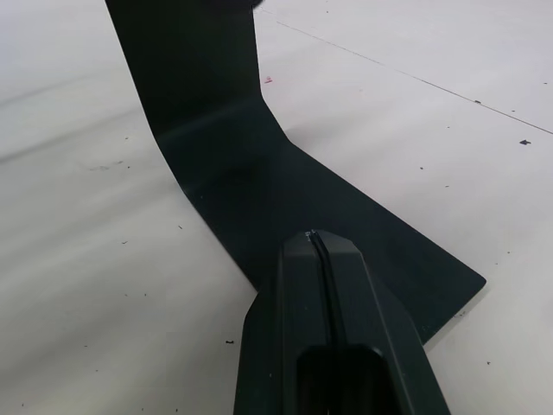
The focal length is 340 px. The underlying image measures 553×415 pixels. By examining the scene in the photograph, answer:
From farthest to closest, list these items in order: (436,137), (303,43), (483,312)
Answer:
(303,43), (436,137), (483,312)

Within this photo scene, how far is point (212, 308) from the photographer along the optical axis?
0.099m

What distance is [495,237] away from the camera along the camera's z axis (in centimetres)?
11.1

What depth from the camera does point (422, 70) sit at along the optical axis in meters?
0.195

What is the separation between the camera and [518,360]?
0.277ft

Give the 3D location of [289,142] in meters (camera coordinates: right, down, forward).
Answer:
(0.006, -0.029, 0.151)

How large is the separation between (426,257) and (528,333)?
3.2 cm

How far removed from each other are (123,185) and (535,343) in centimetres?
14.7

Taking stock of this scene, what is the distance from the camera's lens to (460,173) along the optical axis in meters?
0.133

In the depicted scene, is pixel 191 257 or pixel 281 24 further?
pixel 281 24

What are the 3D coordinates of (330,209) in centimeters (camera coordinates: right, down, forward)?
(1.9, 0.1, 12.3)

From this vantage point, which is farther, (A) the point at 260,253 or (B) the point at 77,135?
(B) the point at 77,135

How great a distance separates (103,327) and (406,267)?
0.091 meters

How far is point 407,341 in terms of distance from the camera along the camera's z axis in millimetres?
64

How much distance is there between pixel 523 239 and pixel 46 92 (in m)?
0.251

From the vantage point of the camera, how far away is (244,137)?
0.144 m

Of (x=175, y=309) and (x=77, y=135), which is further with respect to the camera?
(x=77, y=135)

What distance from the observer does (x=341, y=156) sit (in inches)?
5.67

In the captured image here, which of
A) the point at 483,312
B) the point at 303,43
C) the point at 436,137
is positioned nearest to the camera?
the point at 483,312

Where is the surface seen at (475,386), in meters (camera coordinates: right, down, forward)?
(0.048, 0.043, 0.081)

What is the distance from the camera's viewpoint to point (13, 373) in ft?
0.292

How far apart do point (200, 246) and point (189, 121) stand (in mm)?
51

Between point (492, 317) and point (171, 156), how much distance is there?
0.121 meters
